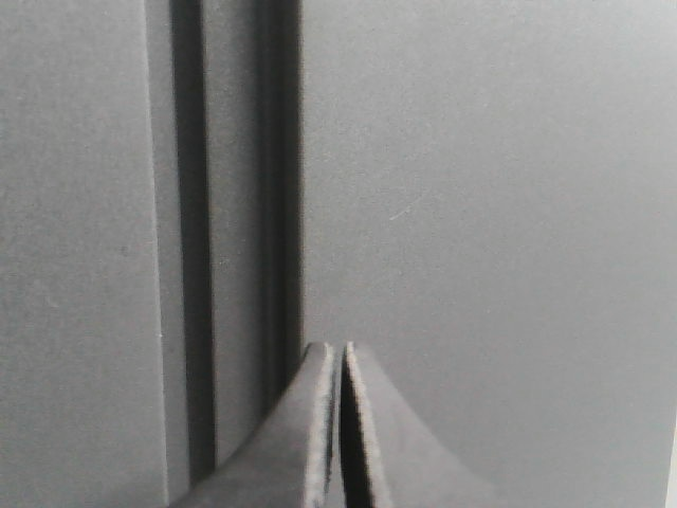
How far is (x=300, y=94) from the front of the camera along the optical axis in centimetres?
16.2

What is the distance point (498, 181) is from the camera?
0.223 m

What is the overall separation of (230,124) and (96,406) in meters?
0.089

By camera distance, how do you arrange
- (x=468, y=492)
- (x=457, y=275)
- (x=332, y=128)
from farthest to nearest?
1. (x=457, y=275)
2. (x=332, y=128)
3. (x=468, y=492)

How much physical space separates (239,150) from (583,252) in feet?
0.627

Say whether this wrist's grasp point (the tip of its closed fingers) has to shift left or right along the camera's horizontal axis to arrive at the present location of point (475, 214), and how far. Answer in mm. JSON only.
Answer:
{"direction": "right", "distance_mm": 57}

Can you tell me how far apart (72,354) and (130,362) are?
0.016 m

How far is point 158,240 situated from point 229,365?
4.9cm

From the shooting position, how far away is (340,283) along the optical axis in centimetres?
18.4

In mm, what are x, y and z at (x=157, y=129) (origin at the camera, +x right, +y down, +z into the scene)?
(-51, -29, 146)

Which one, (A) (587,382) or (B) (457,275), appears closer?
(B) (457,275)

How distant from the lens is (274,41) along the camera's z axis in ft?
0.520

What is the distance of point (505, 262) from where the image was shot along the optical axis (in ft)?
0.769

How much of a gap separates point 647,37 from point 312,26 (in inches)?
7.71

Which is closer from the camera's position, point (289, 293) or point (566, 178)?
point (289, 293)

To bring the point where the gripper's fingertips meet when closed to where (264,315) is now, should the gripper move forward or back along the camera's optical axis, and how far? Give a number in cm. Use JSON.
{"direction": "forward", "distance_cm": 6.0}

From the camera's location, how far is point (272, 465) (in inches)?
2.68

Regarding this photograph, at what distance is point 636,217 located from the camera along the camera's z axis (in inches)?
11.36

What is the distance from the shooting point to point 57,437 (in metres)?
0.142

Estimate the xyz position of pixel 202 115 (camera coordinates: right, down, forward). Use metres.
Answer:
(-0.040, -0.034, 0.153)

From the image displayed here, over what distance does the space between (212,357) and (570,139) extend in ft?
0.609

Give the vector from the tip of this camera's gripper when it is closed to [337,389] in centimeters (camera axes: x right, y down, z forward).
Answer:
(0.0, 2.2, 6.5)

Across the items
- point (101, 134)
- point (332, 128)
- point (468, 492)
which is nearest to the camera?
point (468, 492)

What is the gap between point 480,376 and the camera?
24.0 centimetres

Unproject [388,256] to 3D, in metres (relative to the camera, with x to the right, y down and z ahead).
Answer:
(0.019, 0.009, 0.195)

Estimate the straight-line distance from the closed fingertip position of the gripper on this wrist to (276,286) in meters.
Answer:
0.065
